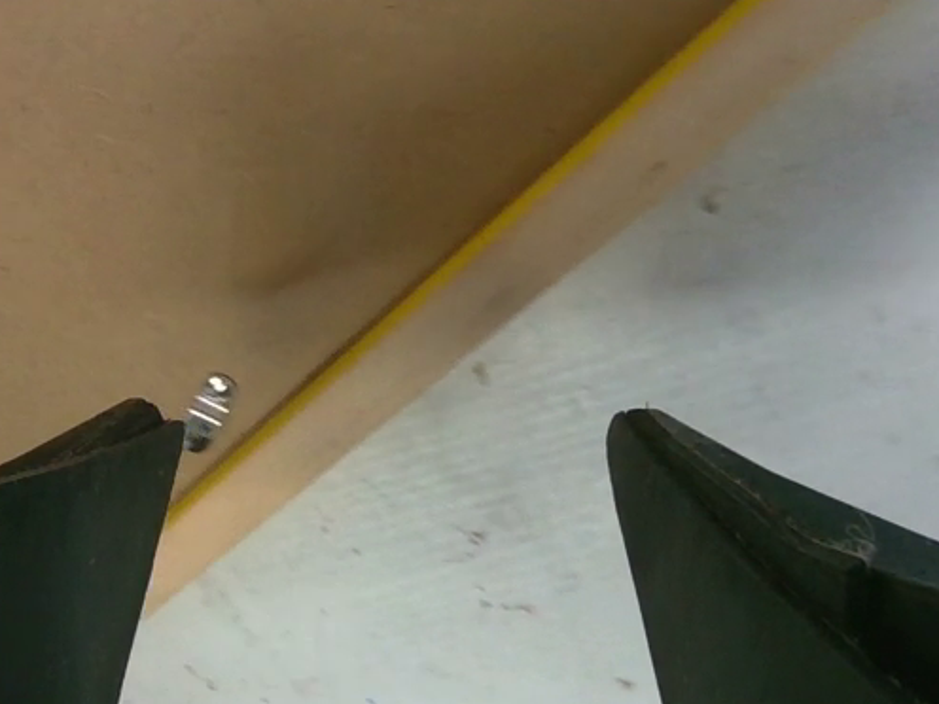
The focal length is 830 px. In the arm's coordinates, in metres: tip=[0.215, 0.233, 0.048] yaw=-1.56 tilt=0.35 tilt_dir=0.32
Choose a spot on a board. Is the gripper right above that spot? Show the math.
Board: pixel (82, 93)
Where the gripper would land: (399, 360)
Gap right in the image ≈ -0.060 m
Gap up in the image ≈ 0.050 m
Image right, in the arm's axes = (cos(yaw), sin(yaw)) = (cos(-1.56), sin(-1.56)) = (0.011, -1.000)
Image up, in the arm's axes = (-sin(yaw), cos(yaw)) = (1.000, 0.011)
Move = gap right × image right + gap up × image up = -0.060 × (0.011, -1.000) + 0.050 × (1.000, 0.011) = (0.049, 0.061) m
Target = tip + move = (0.215, 0.233) + (0.049, 0.061) = (0.264, 0.294) m
Length of the move = √(0.049² + 0.061²) = 0.078 m
Lined up (within 0.02 m)? 0.078 ≥ 0.02, so no
